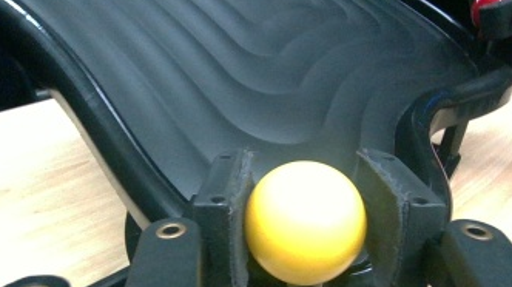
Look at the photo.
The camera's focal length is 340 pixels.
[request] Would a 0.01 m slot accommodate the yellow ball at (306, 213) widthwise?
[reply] no
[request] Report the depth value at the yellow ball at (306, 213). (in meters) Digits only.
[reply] 0.078
